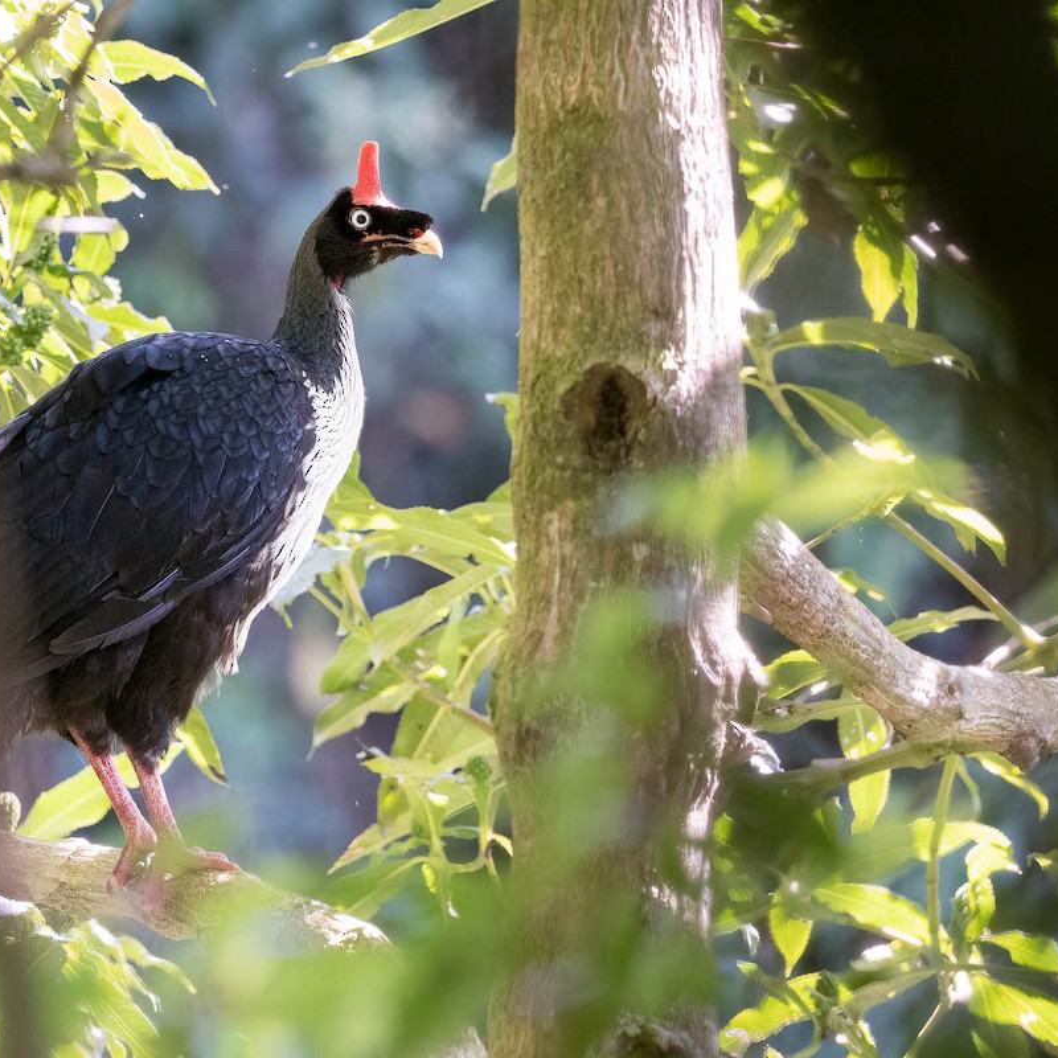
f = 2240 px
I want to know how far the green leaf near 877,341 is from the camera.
1.70 m
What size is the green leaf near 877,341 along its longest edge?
0.15 m
